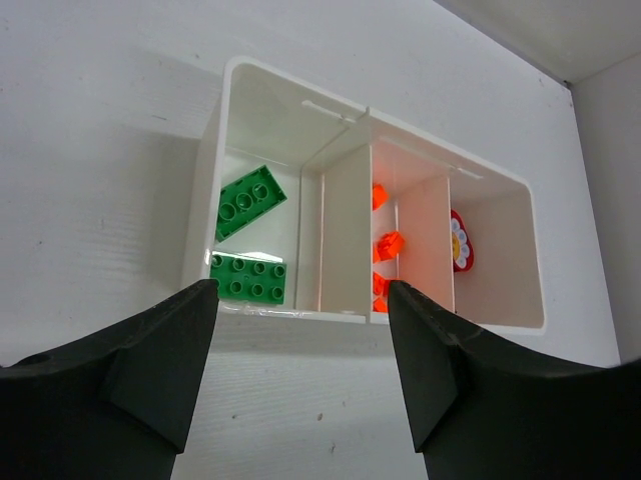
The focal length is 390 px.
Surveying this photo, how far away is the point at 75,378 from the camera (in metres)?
0.062

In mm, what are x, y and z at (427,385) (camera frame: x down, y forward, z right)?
(36, 101, 27)

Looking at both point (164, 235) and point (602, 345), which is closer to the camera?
point (164, 235)

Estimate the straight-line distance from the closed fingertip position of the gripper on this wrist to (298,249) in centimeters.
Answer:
16.7

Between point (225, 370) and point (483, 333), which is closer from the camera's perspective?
point (483, 333)

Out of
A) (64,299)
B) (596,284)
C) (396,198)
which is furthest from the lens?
(596,284)

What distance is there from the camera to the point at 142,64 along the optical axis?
0.912 feet

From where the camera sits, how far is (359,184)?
29.3 cm

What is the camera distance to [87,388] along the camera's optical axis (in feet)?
0.216

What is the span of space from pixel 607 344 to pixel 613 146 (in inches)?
13.65

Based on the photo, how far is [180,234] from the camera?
0.269 m

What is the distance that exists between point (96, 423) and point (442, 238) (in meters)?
0.298

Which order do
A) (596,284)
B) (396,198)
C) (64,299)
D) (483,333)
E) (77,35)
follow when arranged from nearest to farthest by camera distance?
(483,333)
(64,299)
(77,35)
(396,198)
(596,284)

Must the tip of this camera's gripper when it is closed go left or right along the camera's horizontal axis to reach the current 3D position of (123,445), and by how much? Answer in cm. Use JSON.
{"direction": "left", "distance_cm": 3.4}

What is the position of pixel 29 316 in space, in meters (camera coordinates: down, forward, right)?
(0.039, 0.214, -0.162)

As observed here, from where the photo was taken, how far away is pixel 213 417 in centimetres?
25.8

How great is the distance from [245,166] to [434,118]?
0.854ft

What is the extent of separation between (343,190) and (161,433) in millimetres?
238

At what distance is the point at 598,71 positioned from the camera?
0.708 meters

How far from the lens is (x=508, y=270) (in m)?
0.361

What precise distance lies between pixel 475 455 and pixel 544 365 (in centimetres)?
2.1

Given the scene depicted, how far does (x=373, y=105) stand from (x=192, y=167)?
208 mm

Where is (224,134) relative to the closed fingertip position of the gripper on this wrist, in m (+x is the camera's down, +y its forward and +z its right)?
(-0.073, 0.050, -0.044)

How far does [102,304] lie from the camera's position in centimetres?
23.5

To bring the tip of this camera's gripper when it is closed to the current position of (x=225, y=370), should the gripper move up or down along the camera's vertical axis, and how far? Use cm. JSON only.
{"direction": "down", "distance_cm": 7.0}

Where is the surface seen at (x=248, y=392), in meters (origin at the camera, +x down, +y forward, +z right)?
(0.103, 0.274, -0.052)

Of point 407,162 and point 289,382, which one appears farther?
point 407,162
